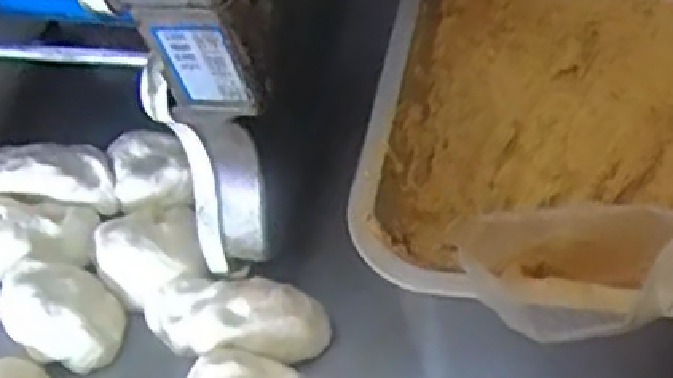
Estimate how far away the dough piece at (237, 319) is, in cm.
58.7
